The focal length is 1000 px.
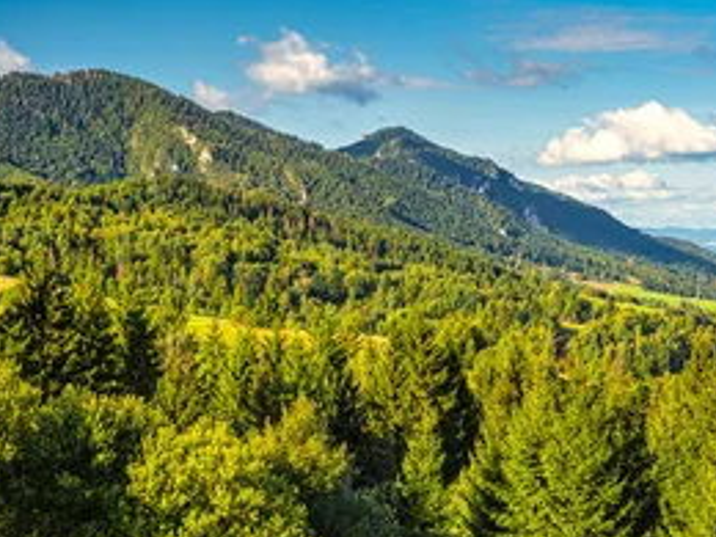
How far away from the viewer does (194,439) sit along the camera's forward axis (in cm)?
6172

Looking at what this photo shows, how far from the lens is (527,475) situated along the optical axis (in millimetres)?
72257

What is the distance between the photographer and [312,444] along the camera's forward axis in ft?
239

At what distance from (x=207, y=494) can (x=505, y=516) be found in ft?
79.5

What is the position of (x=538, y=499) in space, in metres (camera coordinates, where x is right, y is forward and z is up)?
(12.77, 70.50, -16.37)

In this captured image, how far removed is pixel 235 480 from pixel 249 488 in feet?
3.53

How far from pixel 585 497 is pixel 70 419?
3440cm

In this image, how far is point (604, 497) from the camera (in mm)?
68153

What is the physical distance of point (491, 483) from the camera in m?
78.3

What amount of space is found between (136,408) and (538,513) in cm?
2883

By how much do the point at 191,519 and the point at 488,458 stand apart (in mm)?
30217

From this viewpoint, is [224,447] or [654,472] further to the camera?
[654,472]

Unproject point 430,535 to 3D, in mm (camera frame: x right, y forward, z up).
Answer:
(5763, 78472, -20947)

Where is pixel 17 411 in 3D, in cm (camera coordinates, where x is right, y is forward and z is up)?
(-1957, 5874, -830)

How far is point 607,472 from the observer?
69563 mm

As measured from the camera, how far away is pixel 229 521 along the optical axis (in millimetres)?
57957

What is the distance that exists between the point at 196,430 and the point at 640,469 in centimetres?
3523

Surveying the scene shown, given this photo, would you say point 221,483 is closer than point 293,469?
Yes

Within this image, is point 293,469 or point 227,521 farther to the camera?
point 293,469

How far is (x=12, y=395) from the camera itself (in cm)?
5986

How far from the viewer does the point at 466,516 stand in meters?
76.6
